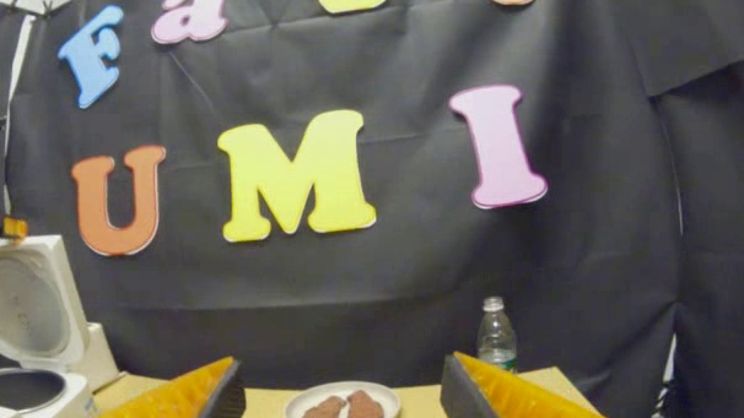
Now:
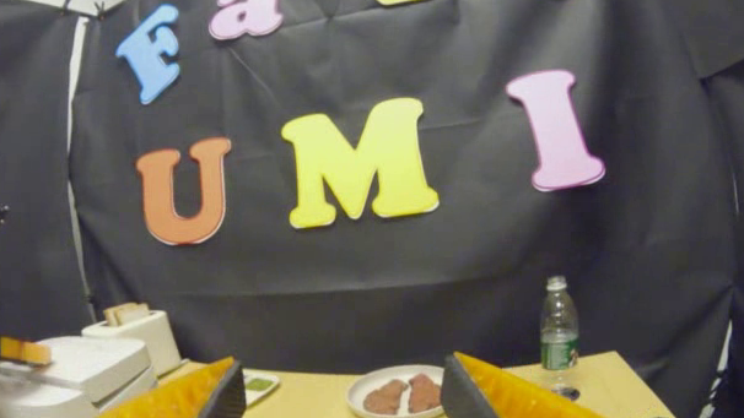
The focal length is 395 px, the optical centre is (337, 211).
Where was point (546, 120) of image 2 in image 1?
[489, 136]
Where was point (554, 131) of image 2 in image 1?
[496, 147]
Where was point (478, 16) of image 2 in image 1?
[426, 28]
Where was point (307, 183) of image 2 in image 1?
[242, 195]
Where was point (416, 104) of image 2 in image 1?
[357, 117]
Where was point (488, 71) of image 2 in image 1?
[432, 84]
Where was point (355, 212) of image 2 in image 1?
[290, 227]
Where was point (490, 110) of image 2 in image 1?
[432, 125]
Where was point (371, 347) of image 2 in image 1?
[305, 364]
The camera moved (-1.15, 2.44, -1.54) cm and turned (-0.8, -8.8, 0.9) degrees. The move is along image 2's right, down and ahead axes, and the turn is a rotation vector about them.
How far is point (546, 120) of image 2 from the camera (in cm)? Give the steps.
Same point in image 1: (489, 136)
Lens distortion: too large to triangulate
Depth ≈ 75.7 cm
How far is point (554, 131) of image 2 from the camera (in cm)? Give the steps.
Same point in image 1: (496, 147)
Lens distortion: too large to triangulate
Depth ≈ 75.0 cm
